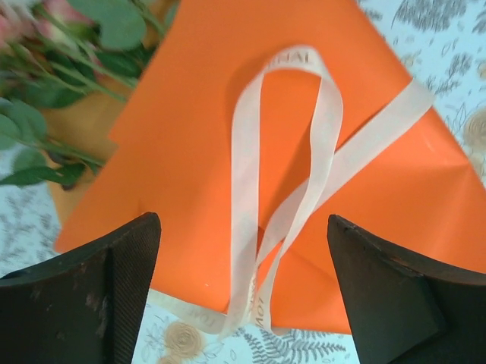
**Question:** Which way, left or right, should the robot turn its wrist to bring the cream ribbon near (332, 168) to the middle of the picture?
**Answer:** Right.

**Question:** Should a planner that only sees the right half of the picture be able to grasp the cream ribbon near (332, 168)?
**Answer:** Yes.

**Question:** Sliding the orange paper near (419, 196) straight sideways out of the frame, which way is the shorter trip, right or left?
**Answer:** Right.

